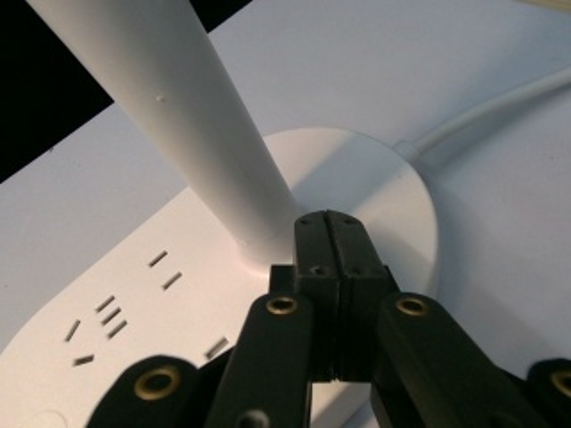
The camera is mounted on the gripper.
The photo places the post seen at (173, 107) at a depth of 7.5 cm.
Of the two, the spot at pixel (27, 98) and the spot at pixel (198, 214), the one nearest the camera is the spot at pixel (198, 214).
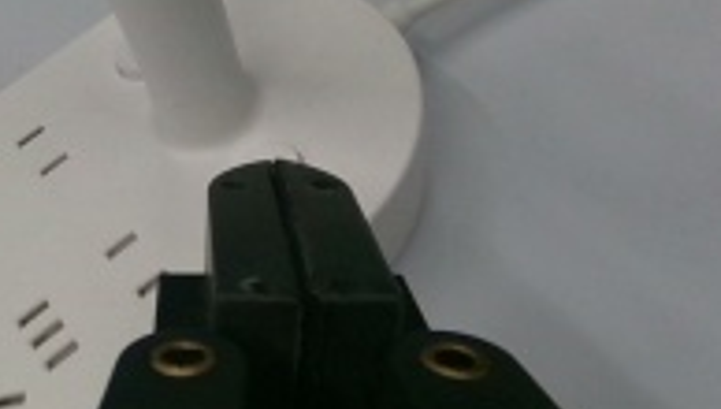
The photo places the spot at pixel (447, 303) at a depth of 19.8 cm.
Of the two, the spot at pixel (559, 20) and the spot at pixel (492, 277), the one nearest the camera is the spot at pixel (492, 277).
